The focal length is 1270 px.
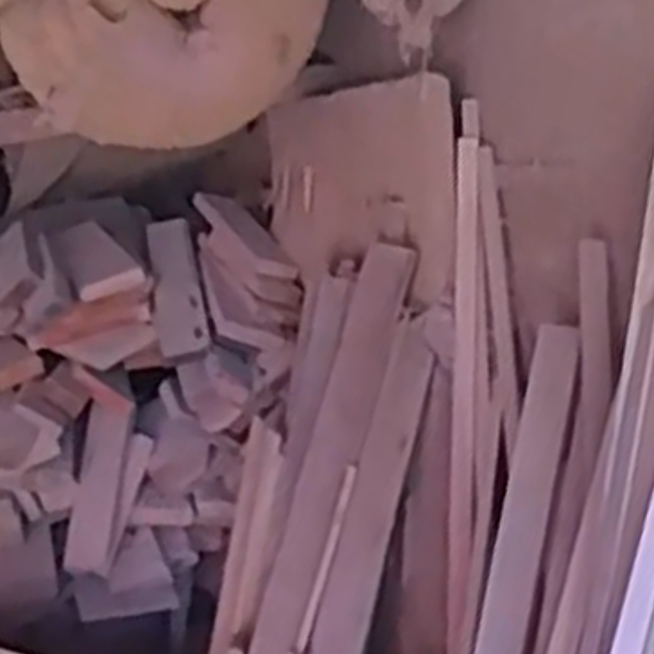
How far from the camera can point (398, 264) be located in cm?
172.2

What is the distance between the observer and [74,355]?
211.3 centimetres

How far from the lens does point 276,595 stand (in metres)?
1.727

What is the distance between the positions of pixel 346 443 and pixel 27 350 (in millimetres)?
662

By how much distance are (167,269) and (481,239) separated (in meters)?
0.690

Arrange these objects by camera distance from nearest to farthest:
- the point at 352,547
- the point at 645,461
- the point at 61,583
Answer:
the point at 645,461 < the point at 352,547 < the point at 61,583

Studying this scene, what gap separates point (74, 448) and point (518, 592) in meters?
0.939

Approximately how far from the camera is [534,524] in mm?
1420

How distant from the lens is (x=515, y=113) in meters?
1.640

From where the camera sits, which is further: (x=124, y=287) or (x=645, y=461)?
(x=124, y=287)

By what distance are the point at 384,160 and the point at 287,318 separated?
1.313ft

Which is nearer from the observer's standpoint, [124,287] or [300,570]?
[300,570]

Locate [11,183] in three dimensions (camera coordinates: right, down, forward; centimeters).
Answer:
(-61.3, -27.9, 246.1)

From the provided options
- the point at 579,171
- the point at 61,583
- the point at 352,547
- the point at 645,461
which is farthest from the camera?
the point at 61,583

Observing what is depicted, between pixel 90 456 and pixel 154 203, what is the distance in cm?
82.4

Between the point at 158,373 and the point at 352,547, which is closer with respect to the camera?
the point at 352,547

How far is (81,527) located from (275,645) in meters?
0.511

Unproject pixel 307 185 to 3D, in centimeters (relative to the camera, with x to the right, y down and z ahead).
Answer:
(-3.2, -23.3, 207.8)

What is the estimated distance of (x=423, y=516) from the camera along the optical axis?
1855mm

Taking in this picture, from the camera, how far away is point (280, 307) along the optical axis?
6.966 ft

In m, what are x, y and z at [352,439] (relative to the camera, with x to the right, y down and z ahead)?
(0.034, 0.152, 1.709)

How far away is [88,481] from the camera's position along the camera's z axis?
2106 mm

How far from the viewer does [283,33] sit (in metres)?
1.542
